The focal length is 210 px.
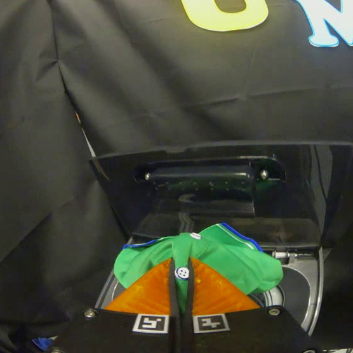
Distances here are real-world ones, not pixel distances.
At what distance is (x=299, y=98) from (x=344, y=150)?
515 millimetres

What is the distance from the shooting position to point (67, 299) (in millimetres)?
614

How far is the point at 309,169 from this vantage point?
0.641ft

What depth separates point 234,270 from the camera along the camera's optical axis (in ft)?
0.423

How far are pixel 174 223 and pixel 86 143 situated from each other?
1.651 ft

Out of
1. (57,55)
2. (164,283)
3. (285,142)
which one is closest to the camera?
(164,283)

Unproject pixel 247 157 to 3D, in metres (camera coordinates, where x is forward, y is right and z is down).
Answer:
(0.213, 0.076, -0.023)

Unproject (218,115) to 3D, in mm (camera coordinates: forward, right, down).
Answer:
(649, 138, -232)

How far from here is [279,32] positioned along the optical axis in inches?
17.42

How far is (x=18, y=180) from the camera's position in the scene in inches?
19.96

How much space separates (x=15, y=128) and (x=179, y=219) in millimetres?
575

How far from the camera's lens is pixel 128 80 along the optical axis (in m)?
0.600

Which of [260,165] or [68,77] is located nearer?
[260,165]

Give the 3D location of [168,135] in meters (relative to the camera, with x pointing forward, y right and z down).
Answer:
(0.706, -0.028, -0.165)

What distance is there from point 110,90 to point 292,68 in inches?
23.64

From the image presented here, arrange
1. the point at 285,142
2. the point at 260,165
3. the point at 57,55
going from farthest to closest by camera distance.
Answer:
the point at 57,55, the point at 260,165, the point at 285,142

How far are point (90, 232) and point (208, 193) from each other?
607 mm

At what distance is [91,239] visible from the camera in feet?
2.315

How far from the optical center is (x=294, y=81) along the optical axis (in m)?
0.523

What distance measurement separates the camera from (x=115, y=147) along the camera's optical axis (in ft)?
2.354

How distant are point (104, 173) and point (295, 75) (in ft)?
2.120

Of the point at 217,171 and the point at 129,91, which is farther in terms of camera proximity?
the point at 129,91
